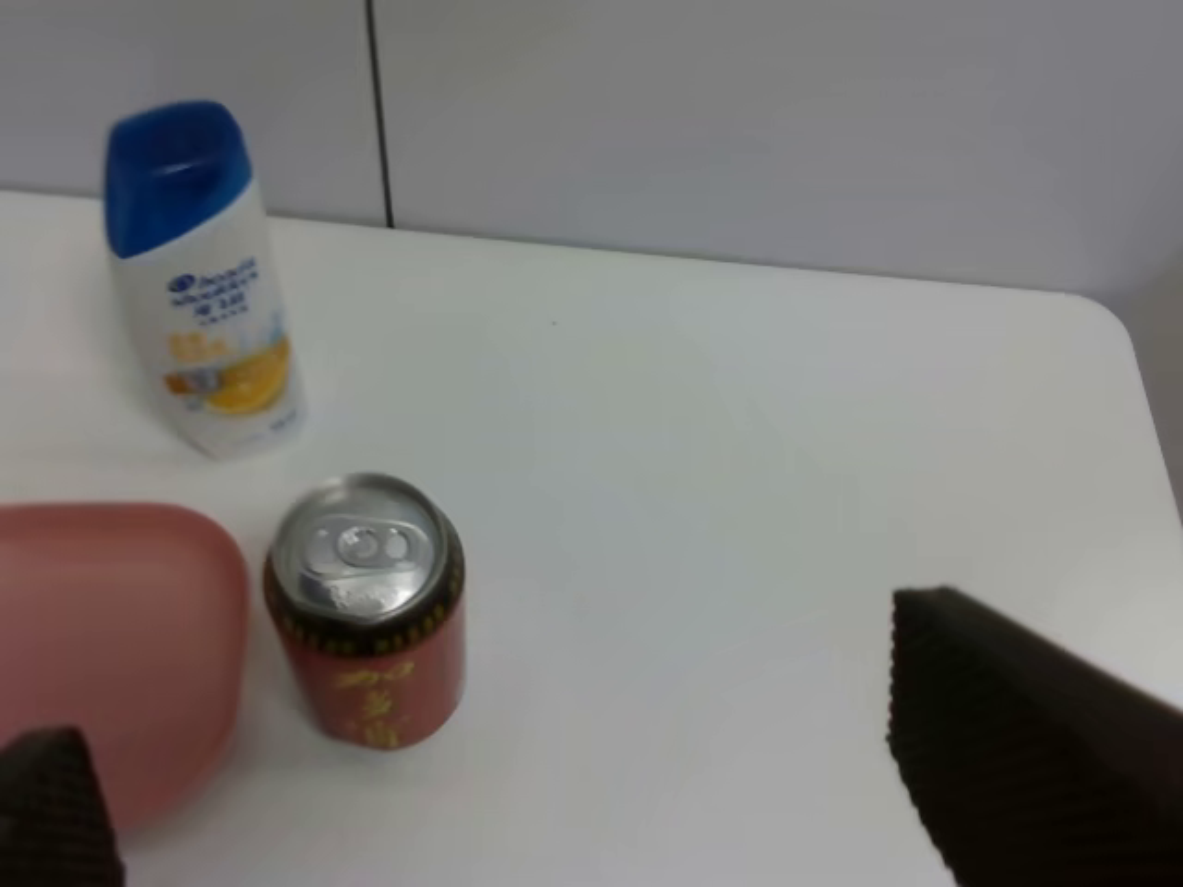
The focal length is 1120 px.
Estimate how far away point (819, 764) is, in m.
0.44
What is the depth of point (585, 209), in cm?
58.1
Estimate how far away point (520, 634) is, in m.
0.46
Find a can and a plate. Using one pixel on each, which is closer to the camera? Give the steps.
Can: at (365, 612), depth ≈ 33.3 cm
Plate: at (111, 631), depth ≈ 44.4 cm
Comparison: 33.3 < 44.4
Closer to the camera: can
